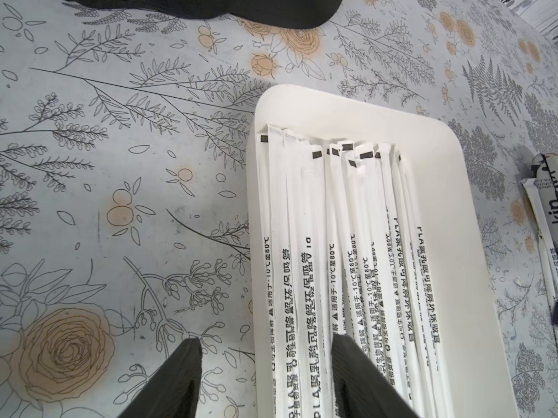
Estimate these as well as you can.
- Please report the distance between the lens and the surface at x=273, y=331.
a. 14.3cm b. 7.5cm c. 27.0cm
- a
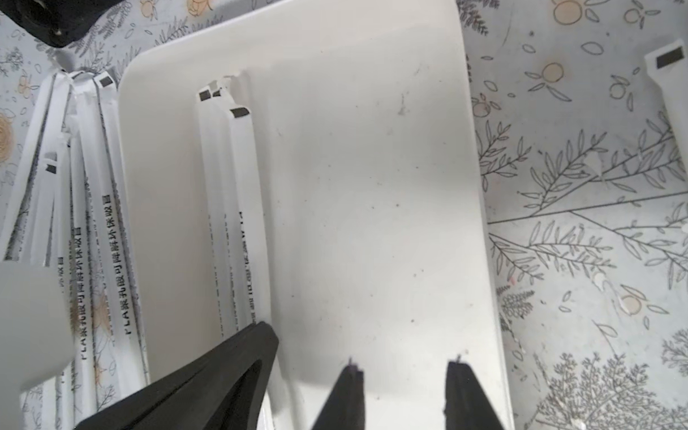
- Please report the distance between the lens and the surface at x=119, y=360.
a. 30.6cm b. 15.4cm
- a
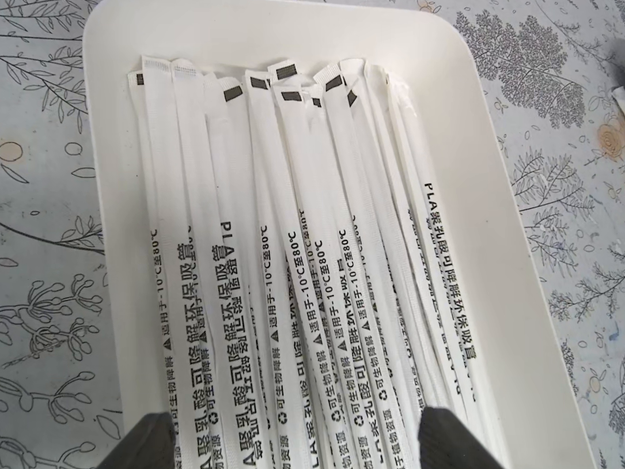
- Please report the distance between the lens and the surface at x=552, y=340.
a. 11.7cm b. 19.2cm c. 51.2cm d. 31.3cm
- b
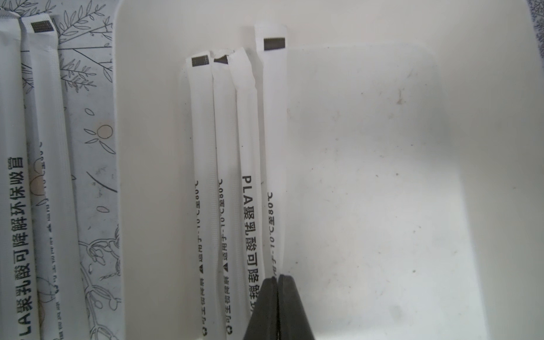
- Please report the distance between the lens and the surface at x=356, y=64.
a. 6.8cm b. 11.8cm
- b
